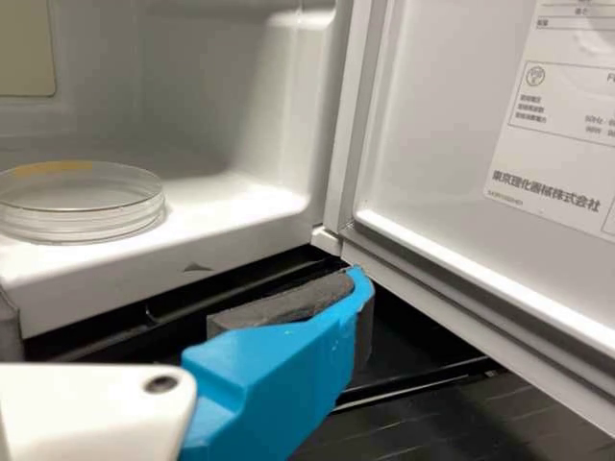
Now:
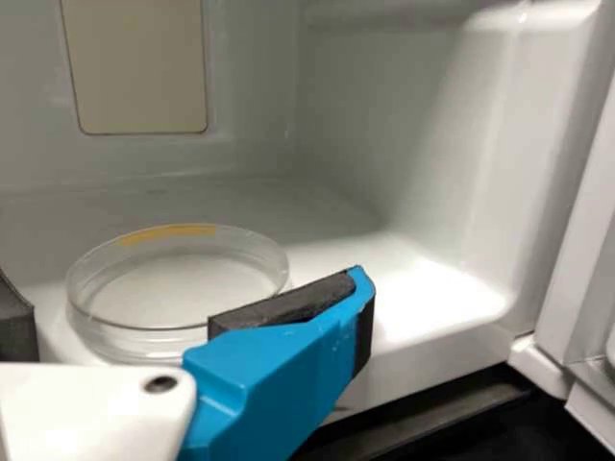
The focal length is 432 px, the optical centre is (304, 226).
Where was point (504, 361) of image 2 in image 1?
[308, 243]
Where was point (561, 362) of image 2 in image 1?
[336, 231]
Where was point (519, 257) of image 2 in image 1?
[310, 172]
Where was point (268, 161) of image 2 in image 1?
[123, 130]
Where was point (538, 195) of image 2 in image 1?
[316, 131]
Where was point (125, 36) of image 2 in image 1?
out of view
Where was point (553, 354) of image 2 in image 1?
[332, 228]
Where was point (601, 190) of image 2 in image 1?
[344, 123]
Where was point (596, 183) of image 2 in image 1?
[342, 119]
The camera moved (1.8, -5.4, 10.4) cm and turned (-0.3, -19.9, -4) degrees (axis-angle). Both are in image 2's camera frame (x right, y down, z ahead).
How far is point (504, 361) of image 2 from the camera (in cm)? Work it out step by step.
Same point in image 1: (308, 243)
Lens distortion: small
With the camera's turn undone = (308, 243) rotated by (0.3, 19.9, 4) degrees = (464, 248)
Parallax in y = 248 − 361 = -113 px
Pixels from centre = 248 − 226 = 22 px
Depth = (focal length × move down − pixels from centre × move ahead) ÷ parallax = (432 × (-5.4) − 22 × 10.4) ÷ (-113) = (-2332.8 − 228.8) ÷ (-113) = -2561.6 ÷ (-113) = 22.7 cm
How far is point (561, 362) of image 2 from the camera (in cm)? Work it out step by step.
Same point in image 1: (336, 231)
Lens distortion: small
With the camera's turn undone = (336, 231) rotated by (0.3, 19.9, 4) degrees = (497, 237)
Parallax in y = 237 − 362 = -125 px
Pixels from centre = 237 − 226 = 11 px
Depth = (focal length × move down − pixels from centre × move ahead) ÷ parallax = (432 × (-5.4) − 11 × 10.4) ÷ (-125) = (-2332.8 − 114.4) ÷ (-125) = -2447.2 ÷ (-125) = 19.6 cm
